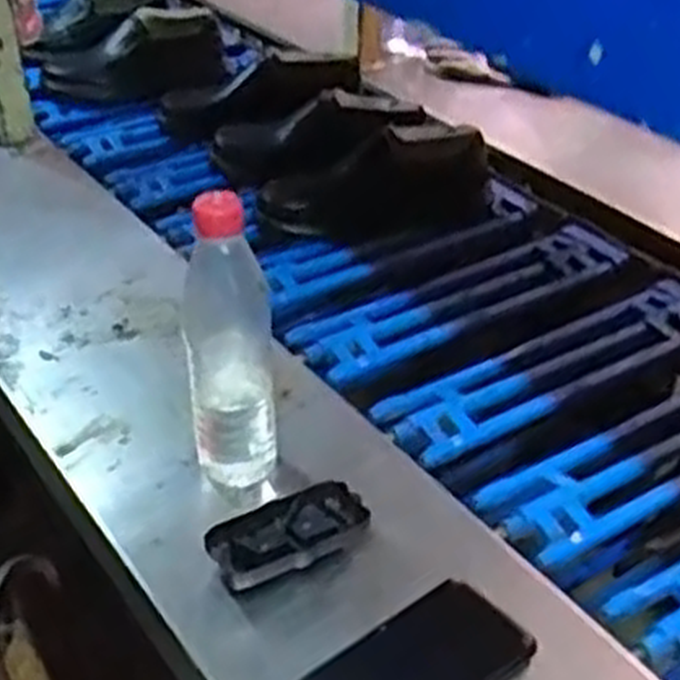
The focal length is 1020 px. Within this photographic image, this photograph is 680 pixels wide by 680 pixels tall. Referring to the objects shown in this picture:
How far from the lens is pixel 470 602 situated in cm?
66.6

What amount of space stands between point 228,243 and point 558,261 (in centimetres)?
56.6

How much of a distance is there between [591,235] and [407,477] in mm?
511

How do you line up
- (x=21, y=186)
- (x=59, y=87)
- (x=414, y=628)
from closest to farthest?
(x=414, y=628)
(x=21, y=186)
(x=59, y=87)

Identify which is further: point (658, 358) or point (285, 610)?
point (658, 358)

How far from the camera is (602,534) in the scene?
2.594 feet

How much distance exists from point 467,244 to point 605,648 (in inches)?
24.54

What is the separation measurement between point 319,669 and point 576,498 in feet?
0.97

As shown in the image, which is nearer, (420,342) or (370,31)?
(420,342)

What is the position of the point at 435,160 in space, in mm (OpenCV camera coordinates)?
(109, -205, 1185)

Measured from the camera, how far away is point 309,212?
3.820 feet

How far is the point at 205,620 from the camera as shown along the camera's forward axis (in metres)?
0.67

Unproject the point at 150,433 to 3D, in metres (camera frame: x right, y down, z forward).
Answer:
(-0.155, 0.077, 0.834)

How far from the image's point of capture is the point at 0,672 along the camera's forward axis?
0.90m

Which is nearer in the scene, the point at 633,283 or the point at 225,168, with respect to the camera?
the point at 633,283

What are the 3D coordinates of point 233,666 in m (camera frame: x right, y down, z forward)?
(-0.068, 0.209, 0.644)

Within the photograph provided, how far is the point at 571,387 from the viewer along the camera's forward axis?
95.0 cm

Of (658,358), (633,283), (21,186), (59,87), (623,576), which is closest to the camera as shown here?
(623,576)

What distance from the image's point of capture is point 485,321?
1051 mm

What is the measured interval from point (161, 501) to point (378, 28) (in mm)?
1054

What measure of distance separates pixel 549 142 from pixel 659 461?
2.293 feet

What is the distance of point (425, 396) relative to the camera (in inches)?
37.02

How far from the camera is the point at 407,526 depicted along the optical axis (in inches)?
30.13
